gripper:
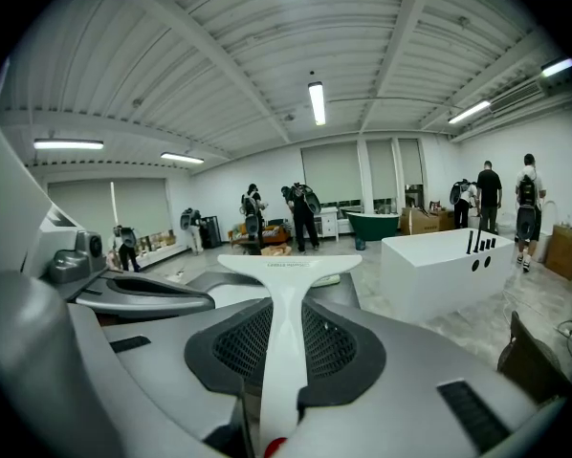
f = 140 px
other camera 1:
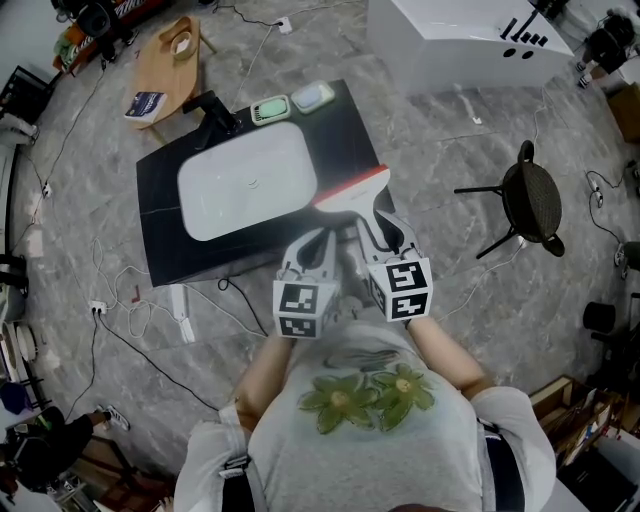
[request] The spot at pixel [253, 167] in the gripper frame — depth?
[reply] Around 4.06 metres.
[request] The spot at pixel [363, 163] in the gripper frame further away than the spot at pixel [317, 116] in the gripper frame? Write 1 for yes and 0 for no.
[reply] 1
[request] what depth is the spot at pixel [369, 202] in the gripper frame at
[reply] The camera is 3.48 metres from the spot at pixel [369, 202] in the gripper frame.
